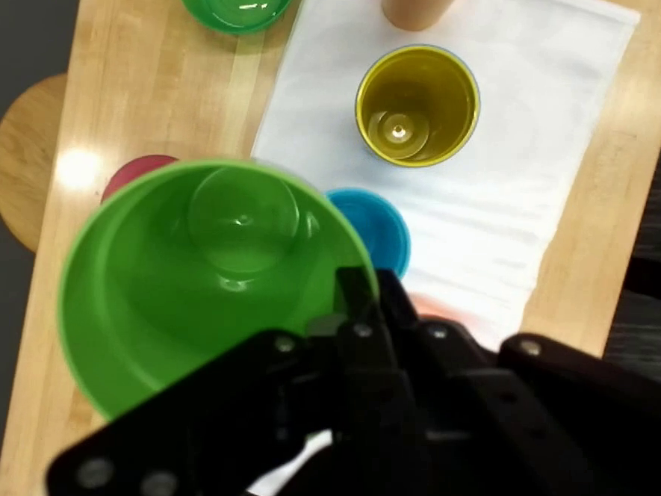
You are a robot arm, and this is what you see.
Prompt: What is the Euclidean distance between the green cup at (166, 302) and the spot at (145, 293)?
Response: 1.1 cm.

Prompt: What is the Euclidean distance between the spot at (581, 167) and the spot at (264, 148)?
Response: 31.1 cm.

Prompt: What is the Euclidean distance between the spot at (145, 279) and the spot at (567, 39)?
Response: 49.3 cm.

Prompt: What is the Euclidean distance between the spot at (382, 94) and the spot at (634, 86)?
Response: 25.1 cm.

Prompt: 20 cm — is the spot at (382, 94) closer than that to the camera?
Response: No.

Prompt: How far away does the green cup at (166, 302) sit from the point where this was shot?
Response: 22.1 cm.

